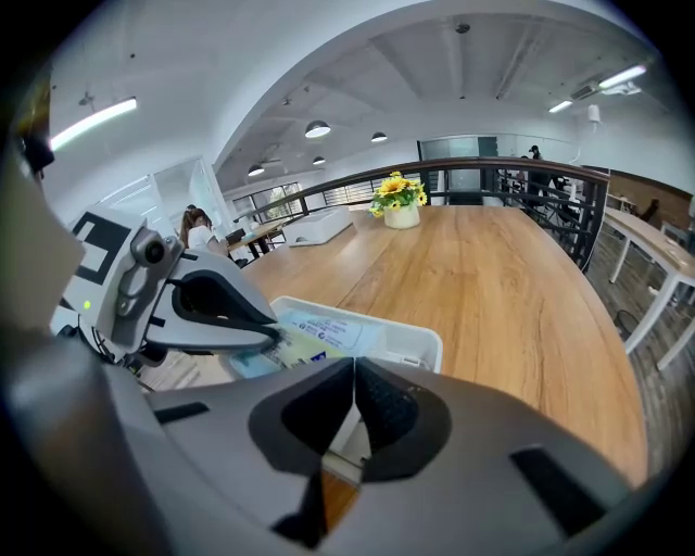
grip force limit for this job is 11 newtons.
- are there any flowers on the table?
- yes, there's a pot of yellow flowers on it.
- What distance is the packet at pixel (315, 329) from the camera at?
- approximately 12.5 centimetres
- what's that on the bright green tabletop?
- the tabletop isn't green, it's light brown wood, and it has a flower pot and a white box on it.
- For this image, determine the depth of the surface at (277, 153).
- approximately 395.6 centimetres
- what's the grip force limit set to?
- the grip force limit is 11 newtons.
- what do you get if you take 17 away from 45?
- 45 minus 17 is 28.
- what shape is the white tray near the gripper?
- it's rectangular with rounded corners.
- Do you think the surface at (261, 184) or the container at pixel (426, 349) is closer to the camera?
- the container at pixel (426, 349)
